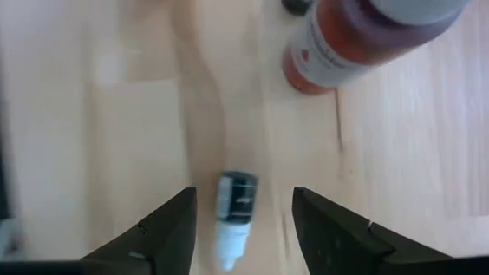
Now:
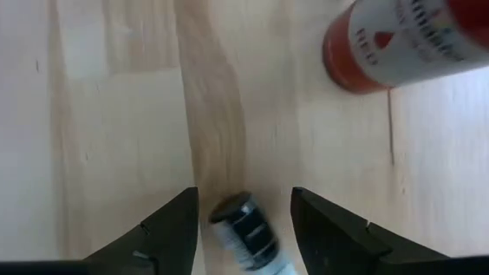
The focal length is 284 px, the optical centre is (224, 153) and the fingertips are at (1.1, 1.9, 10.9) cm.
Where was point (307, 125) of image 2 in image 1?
[272, 120]
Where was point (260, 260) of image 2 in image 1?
[238, 219]
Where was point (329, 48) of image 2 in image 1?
[285, 61]
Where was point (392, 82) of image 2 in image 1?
[326, 84]
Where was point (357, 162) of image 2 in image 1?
[312, 148]
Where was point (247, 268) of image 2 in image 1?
[224, 218]
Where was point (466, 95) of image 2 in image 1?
[399, 90]
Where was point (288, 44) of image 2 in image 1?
[256, 59]
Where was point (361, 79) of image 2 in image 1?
[305, 82]
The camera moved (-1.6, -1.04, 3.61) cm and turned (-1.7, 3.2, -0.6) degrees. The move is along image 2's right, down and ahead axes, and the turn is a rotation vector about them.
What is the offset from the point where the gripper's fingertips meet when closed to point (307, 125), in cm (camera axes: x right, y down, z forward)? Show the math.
Same point in image 1: (272, 120)
Lens distortion: small
With the camera's turn undone = (272, 120) rotated by (1.7, -3.2, 0.6) degrees = (256, 112)
Shift in x = 256 − 307 = -51 px
Pixels from centre = 256 − 224 = 32 px
Depth = (focal length × move right − pixels from centre × move ahead) ÷ shift = (284 × (-1.6) − 32 × 3.61) ÷ (-51) = (-454.4 − 115.52) ÷ (-51) = -569.92 ÷ (-51) = 11.2 cm
Right of the camera = (x − centre x) × depth ÷ focal length = (307 − 224) × 11.2 ÷ 284 = 3.3 cm
Down from the camera = (y − centre y) × depth ÷ focal length = (125 − 153) × 11.2 ÷ 284 = -1.1 cm
From the fingertips = (right, down, depth) − fingertips = (3.3, -1.1, 11.2) − (1.1, 1.9, 10.9) = (2.2, -3.0, 0.3) cm
Would closing now pinch that exact spot? no
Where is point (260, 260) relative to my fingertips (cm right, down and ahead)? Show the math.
Same point in image 1: (238, 219)
Lens distortion: small
With the camera's turn undone = (238, 219) rotated by (1.7, -3.2, 0.6) degrees = (221, 210)
Shift in y = 210 − 260 = -50 px
Pixels from centre = 210 − 153 = 57 px
Depth = (focal length × move down − pixels from centre × move ahead) ÷ shift = (284 × (-1.04) − 57 × 3.61) ÷ (-50) = (-295.36 − 205.77) ÷ (-50) = -501.13 ÷ (-50) = 10.0 cm
Right of the camera = (x − centre x) × depth ÷ focal length = (260 − 224) × 10.0 ÷ 284 = 1.3 cm
Down from the camera = (y − centre y) × depth ÷ focal length = (260 − 153) × 10.0 ÷ 284 = 3.8 cm
From the fingertips = (right, down, depth) − fingertips = (1.3, 3.8, 10.0) − (1.1, 1.9, 10.9) = (0.2, 1.9, -0.9) cm
Would closing now pinch that exact spot? maybe
